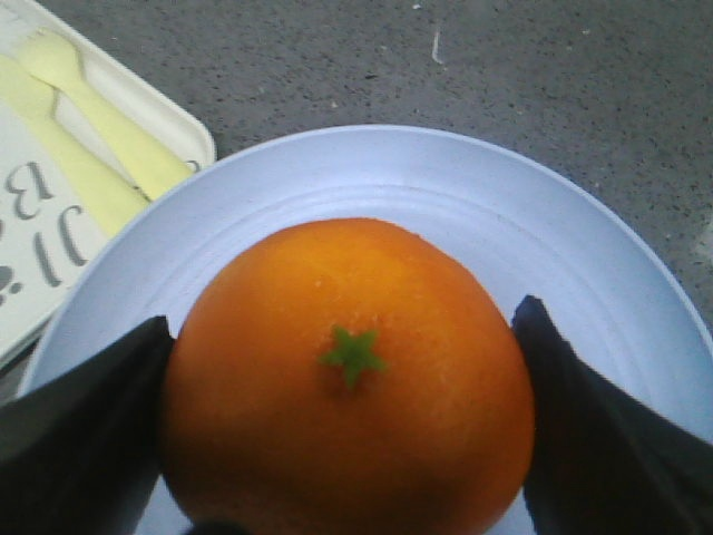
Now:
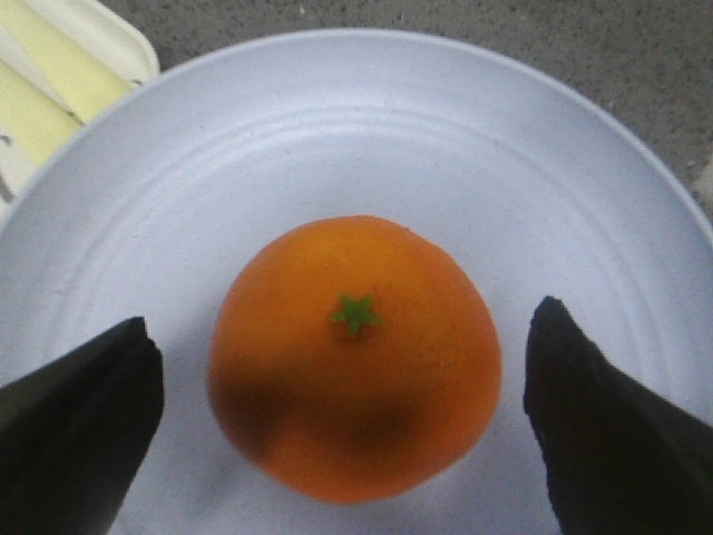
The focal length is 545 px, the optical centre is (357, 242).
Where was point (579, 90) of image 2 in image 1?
[570, 173]
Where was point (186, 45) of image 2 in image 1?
[236, 131]
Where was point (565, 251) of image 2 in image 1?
[561, 310]
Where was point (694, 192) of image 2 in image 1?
[673, 261]
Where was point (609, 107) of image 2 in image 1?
[596, 187]
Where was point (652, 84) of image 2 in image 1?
[632, 169]
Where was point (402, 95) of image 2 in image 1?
[418, 176]
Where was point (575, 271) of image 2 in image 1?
[570, 328]
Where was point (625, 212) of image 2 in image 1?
[611, 277]
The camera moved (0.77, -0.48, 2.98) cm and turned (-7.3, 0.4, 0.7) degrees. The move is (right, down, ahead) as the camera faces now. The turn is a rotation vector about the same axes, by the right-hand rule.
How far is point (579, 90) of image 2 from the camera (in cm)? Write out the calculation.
In image 1: (570, 173)
Lens distortion: small
Corrected for the turn = (570, 173) rotated by (7.3, -0.4, -0.7) degrees = (570, 99)
Parallax in x = 570 - 579 = -9 px, too small to triangulate
Estimated depth ≈ 22.1 cm
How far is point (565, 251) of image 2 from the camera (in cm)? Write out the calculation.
In image 1: (561, 310)
Lens distortion: small
Corrected for the turn = (561, 310) rotated by (7.3, -0.4, -0.7) degrees = (556, 238)
Parallax in y = 238 - 251 = -13 px
Pixels from centre = 238 - 242 = -4 px
Depth = (focal length · move down - pixels from centre · move ahead) / parallax = (545 · (-0.48) - (-4) · 2.98) / (-13) = (-261.6 - (-11.92)) / (-13) = -249.68 / (-13) = 19.2 cm
